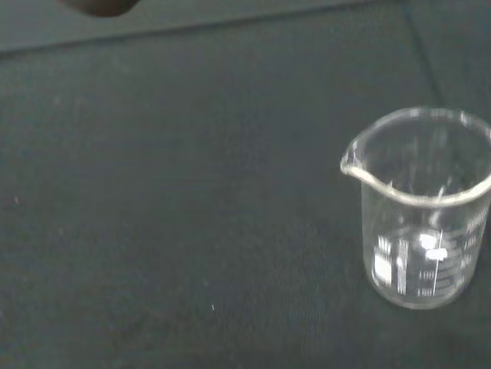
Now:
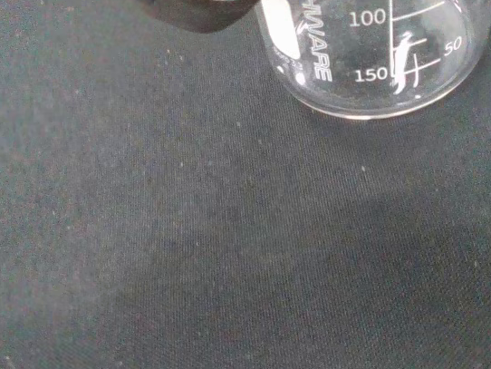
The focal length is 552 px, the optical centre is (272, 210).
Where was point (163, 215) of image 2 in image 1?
[309, 309]
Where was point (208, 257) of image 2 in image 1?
[332, 332]
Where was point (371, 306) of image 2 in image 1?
[407, 362]
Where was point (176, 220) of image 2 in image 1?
[316, 312]
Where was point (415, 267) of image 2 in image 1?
[427, 347]
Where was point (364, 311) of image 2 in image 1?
[404, 364]
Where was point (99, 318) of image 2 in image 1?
[281, 354]
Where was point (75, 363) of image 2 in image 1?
out of view
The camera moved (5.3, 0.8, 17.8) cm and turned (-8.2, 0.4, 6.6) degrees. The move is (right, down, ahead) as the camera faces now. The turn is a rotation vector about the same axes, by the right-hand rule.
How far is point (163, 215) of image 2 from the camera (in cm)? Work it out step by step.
In image 1: (309, 309)
Lens distortion: small
Without the rotation = (309, 309) rotated by (8.2, -0.4, -6.6) degrees = (311, 225)
Disparity in x = 311 - 163 = 148 px
Pixels from centre = 311 - 272 = 39 px
Depth = (focal length × move right - pixels from centre × move ahead) / disparity = (552 × 5.3 - 39 × 17.8) / 148 = (2925.6 - 694.2) / 148 = 2231.4 / 148 = 15.1 cm
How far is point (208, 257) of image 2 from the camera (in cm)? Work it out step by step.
In image 1: (332, 332)
Lens distortion: small
Without the rotation = (332, 332) rotated by (8.2, -0.4, -6.6) degrees = (336, 244)
Disparity in x = 336 - 208 = 128 px
Pixels from centre = 336 - 272 = 64 px
Depth = (focal length × move right - pixels from centre × move ahead) / disparity = (552 × 5.3 - 64 × 17.8) / 128 = (2925.6 - 1139.2) / 128 = 1786.4 / 128 = 14.0 cm
